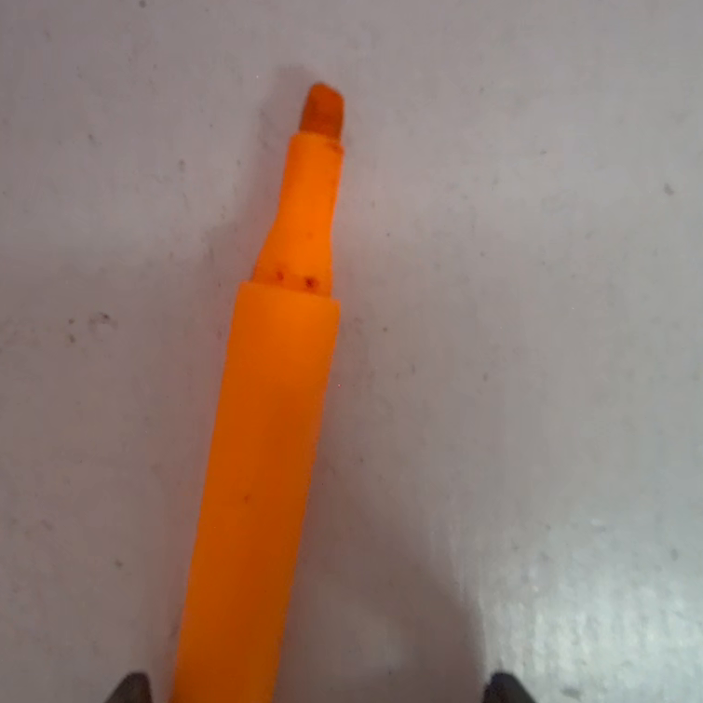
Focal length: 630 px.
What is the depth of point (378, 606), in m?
0.10
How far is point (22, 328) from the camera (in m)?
0.10
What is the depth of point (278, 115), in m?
0.09
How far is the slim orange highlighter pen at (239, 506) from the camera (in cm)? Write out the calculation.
Real span ≈ 1.4 cm
Edge pixels: (202, 500), (303, 518)
Span in pixels = √((303 − 202)² + (518 − 500)²) = 103 px
Depth = focal length × real span ÷ span in pixels = 630 × 1.4 ÷ 103 = 8.6 cm
